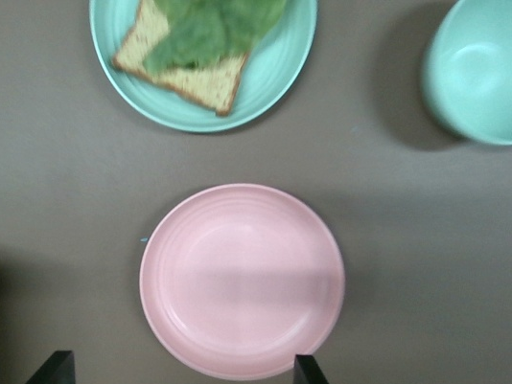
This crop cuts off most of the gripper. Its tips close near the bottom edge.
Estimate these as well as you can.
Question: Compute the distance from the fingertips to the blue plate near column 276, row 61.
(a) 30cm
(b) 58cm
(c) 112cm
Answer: a

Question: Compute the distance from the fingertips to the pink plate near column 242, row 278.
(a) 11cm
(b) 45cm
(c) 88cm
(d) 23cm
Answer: d

